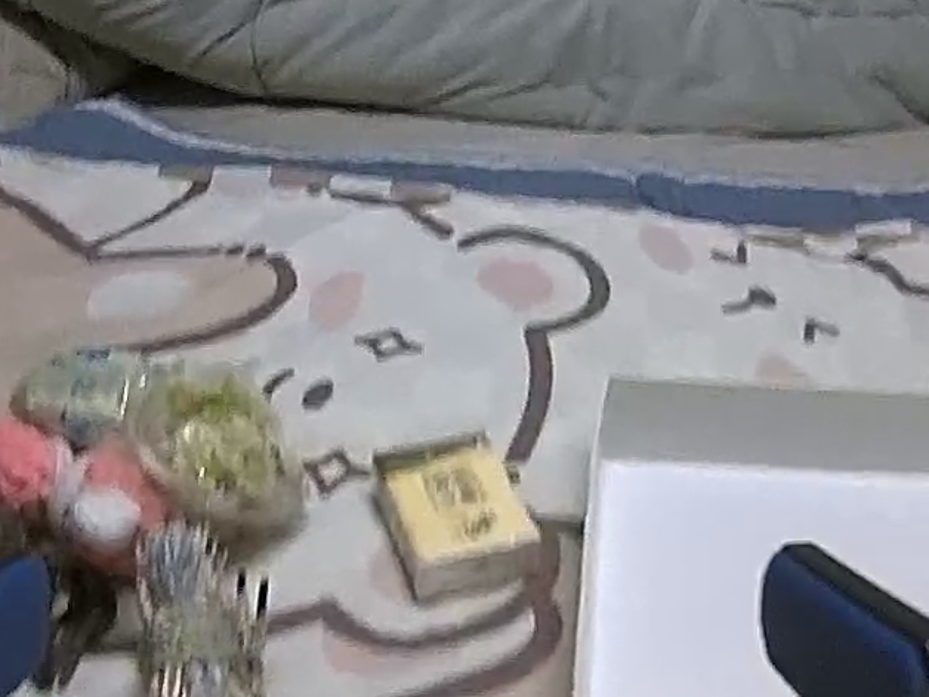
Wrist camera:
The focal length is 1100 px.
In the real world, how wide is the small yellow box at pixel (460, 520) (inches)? around 2 inches
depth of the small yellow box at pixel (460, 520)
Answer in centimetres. around 45 centimetres
